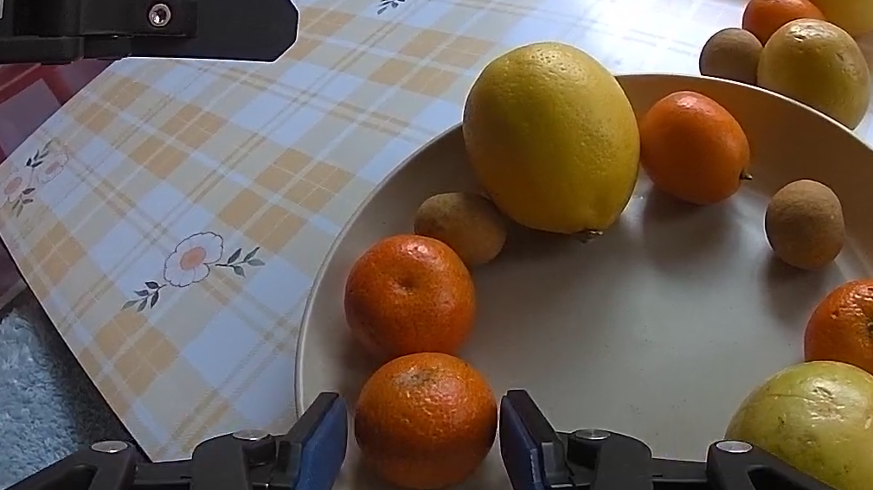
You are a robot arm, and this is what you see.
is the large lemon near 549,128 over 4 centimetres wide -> Yep.
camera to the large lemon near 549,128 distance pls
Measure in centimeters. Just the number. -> 18.5
